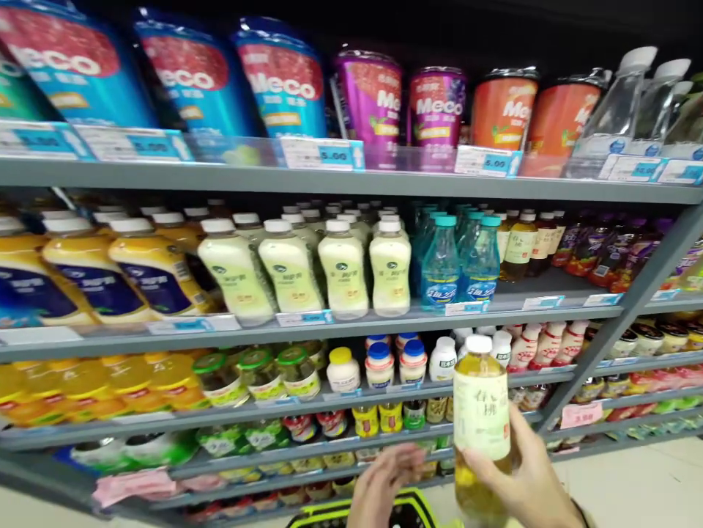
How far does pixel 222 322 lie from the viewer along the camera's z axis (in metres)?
0.43

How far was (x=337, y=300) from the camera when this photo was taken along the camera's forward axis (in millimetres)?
398

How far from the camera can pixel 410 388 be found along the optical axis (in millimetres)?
522

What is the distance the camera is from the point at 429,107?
0.851ft

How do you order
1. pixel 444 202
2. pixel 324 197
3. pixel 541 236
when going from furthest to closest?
pixel 324 197, pixel 444 202, pixel 541 236

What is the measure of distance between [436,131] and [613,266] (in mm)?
537

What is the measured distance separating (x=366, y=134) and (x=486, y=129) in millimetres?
151

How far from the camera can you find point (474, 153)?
232 millimetres

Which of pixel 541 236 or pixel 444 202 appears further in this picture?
pixel 444 202

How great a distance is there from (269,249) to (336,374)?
0.39 meters

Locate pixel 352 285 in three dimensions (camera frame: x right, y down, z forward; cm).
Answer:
(0.5, 4.3, 37.9)

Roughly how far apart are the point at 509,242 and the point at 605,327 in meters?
0.34

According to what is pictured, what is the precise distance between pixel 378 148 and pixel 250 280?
11.80 inches

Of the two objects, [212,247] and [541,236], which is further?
[541,236]

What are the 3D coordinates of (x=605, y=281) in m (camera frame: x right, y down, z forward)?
(0.572, 0.055, 0.386)

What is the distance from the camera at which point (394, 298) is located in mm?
380

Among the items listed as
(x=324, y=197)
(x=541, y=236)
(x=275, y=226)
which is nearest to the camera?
(x=275, y=226)

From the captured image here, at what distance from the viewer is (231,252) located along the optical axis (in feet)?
1.24

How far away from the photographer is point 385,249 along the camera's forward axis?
33.6 cm

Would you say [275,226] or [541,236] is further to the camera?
[541,236]

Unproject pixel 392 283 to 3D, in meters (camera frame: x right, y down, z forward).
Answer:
(0.065, 0.041, 0.363)

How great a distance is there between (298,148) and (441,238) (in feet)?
0.72

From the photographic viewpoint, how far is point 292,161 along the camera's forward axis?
0.911ft
